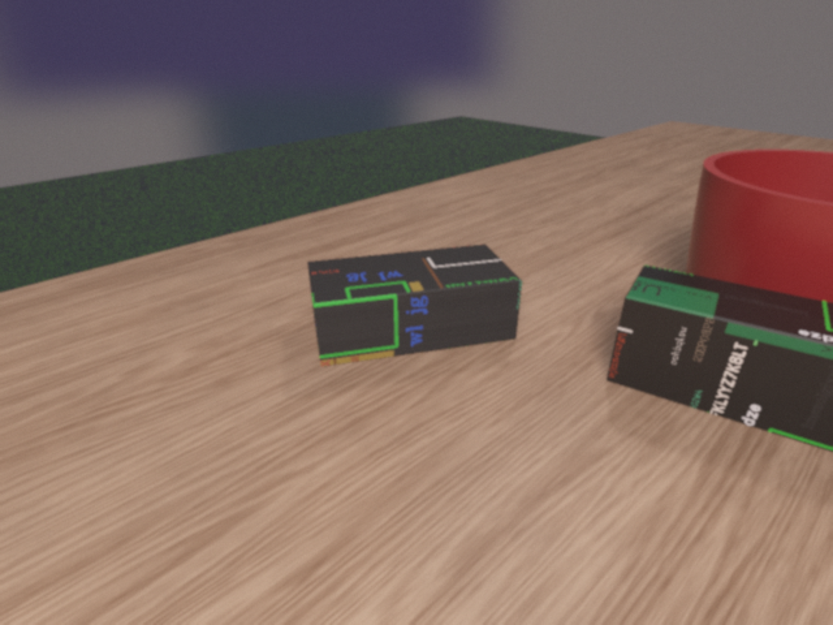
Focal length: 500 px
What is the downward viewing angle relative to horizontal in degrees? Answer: About 29 degrees.
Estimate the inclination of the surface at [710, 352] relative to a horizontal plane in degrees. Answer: About 90 degrees.
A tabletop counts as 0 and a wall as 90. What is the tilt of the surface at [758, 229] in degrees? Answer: About 85 degrees.
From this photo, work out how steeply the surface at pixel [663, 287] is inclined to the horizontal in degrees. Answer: About 0 degrees.
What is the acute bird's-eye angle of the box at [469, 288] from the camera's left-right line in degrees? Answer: About 14 degrees.
